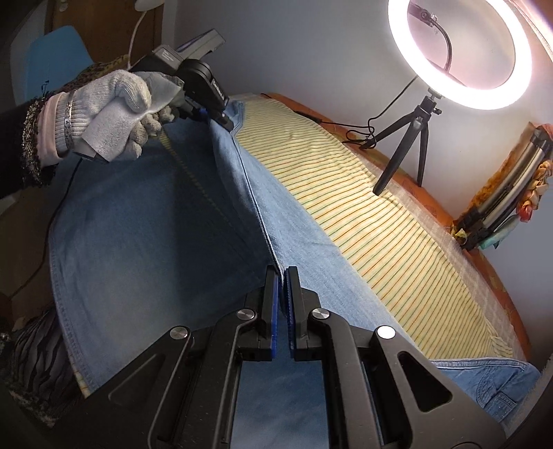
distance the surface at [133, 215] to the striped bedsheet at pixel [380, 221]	14 in
